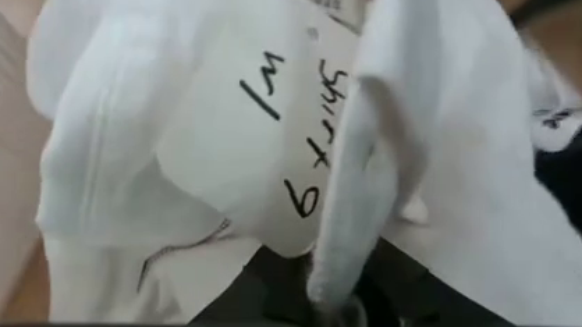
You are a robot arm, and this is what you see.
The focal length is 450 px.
Operator: Work out how far point <284, 278> is from the white tag @ <302, 132>. Give it in metres.
Robot: 0.036
Operator: Work out how far the fabric @ <233, 113> is from the camera's viewpoint. Give it in metres.
Robot: 0.099
Operator: Is point <284, 278> in front of the white tag @ <302, 132>, as seen from the camera?
Robot: Yes
Operator: Where along the depth axis is point <400, 281>, counting from the camera in metres?
Robot: 0.071
Operator: Let me check the distance from point <31, 304> to the fabric @ <233, 113>. Give it in metres.
Robot: 0.234
Operator: i need the depth for point <270, 118>
Give it in metres.
Robot: 0.098
Operator: in the picture how much farther away point <543, 24> is than point <295, 88>
Give it in metres.
Robot: 0.183
Operator: Compare point <106, 125> with point <31, 304>: which one is closer to the camera?
Robot: point <106, 125>
